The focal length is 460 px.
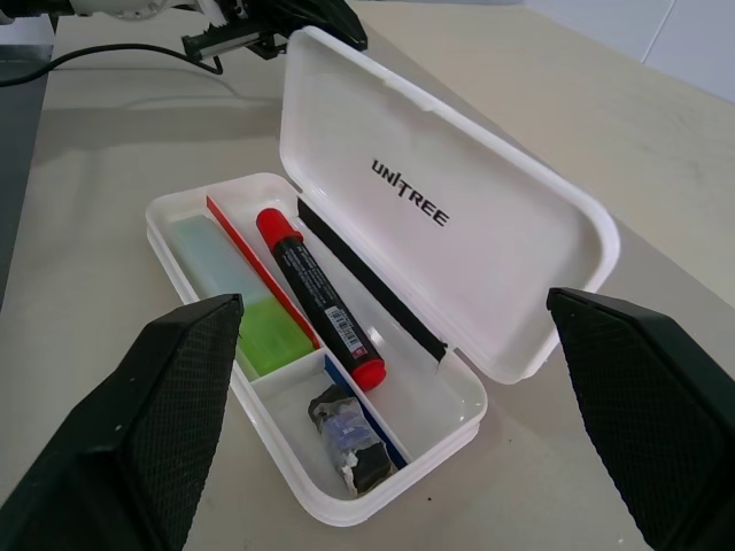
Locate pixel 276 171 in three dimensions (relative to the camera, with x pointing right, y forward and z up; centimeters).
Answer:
(-6.0, 33.1, 7.6)

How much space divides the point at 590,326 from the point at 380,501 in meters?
0.115

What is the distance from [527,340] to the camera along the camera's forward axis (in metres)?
0.196

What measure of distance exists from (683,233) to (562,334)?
0.319 metres

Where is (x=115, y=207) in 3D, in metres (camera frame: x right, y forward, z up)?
(-0.151, 0.280, 0.042)

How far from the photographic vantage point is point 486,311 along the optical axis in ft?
0.690

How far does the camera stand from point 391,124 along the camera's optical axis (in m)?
0.240

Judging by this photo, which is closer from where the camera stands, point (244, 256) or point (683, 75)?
point (244, 256)

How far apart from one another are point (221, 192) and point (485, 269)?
0.547ft

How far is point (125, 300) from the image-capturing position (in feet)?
0.759

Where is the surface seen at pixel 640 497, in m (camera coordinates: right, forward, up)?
(0.044, 0.070, -0.035)

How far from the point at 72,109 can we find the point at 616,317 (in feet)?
1.344

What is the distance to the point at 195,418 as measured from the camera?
0.075 metres

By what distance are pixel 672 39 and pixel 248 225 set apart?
0.674 metres

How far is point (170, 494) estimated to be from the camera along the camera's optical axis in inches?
2.59

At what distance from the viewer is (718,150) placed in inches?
18.26

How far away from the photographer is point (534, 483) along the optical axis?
0.615 ft

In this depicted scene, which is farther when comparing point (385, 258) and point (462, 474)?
point (385, 258)

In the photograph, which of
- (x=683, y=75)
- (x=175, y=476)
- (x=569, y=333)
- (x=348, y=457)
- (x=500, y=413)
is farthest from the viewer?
(x=683, y=75)

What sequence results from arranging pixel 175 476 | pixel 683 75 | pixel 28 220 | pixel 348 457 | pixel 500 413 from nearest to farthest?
pixel 175 476 → pixel 348 457 → pixel 500 413 → pixel 28 220 → pixel 683 75

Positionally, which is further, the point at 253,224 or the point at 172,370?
the point at 253,224

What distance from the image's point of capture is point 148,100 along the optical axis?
1.239ft

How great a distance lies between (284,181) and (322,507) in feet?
0.652
